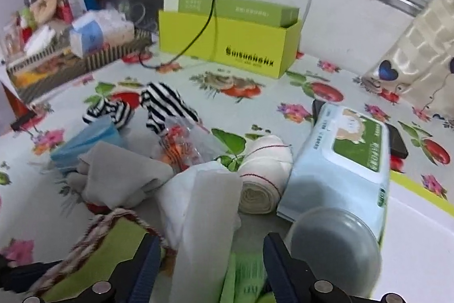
1. To end up at the shallow lime-green box @ (x=265, y=50), does the white cloth @ (x=267, y=163) have to move farther from the camera or closer to it?
Farther
2. Is the white cloth @ (x=267, y=163) wider than 20 mm across? Yes or no?
Yes
3. Toward the white cloth @ (x=267, y=163) in the image: is the shallow lime-green box @ (x=265, y=50) moved up or down?
Down
